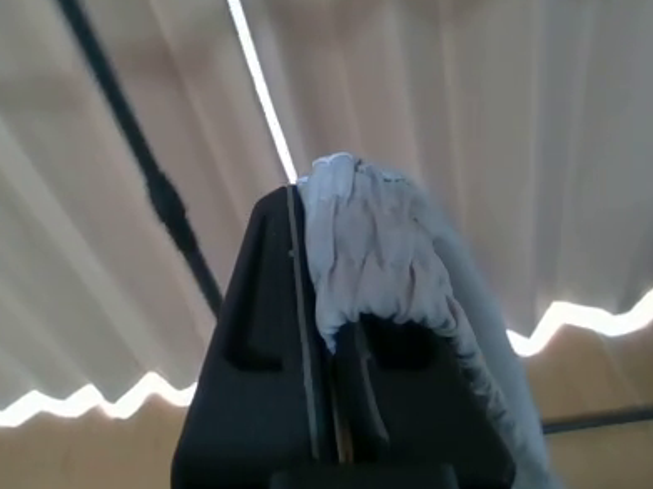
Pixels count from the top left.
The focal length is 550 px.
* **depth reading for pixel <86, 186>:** 91 cm
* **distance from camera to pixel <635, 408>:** 114 cm
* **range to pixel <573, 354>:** 125 cm
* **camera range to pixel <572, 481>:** 108 cm
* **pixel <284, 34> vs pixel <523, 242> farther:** pixel <523, 242>
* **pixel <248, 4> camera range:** 70 cm
